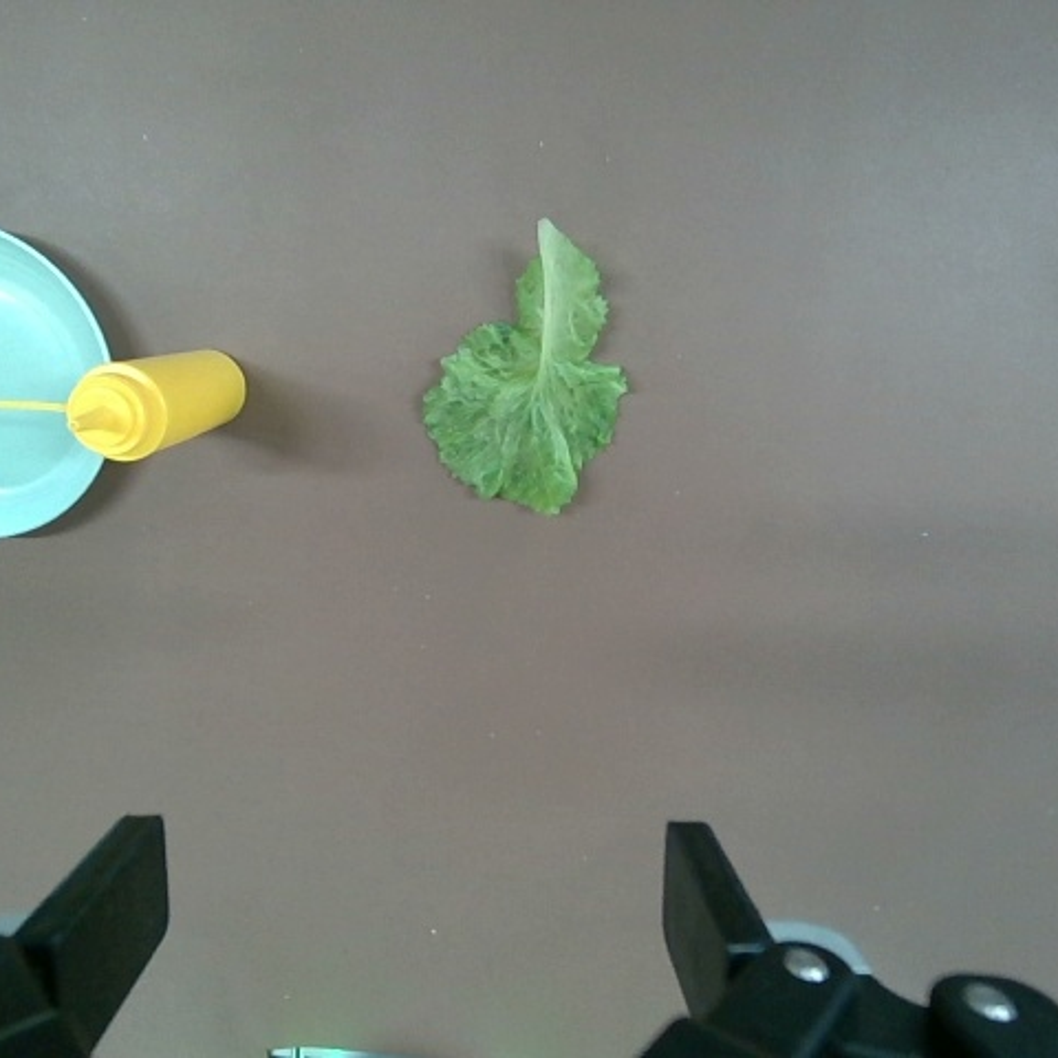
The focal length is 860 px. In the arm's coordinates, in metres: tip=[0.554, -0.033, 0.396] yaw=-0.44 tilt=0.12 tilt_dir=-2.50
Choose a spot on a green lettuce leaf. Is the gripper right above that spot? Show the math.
Green lettuce leaf: at (521, 408)
Spot straight below the gripper: (491, 490)
Error right in the picture ~ 0.018 m
Error up in the picture ~ 0.053 m
Picture right, in the arm's axes = (cos(yaw), sin(yaw)) = (cos(-0.44), sin(-0.44)) = (0.905, -0.426)
Picture up, in the arm's axes = (-sin(yaw), cos(yaw)) = (0.426, 0.905)
Move = error right * picture right + error up * picture up = 0.018 * (0.905, -0.426) + 0.053 * (0.426, 0.905) = (0.039, 0.040) m
New position = tip + move = (0.554, -0.033) + (0.039, 0.040) = (0.593, 0.007) m
Distance to move = sqrt(0.039**2 + 0.040**2) = 0.056 m
Lined up (within 0.02 m)? 0.056 >= 0.02, so no
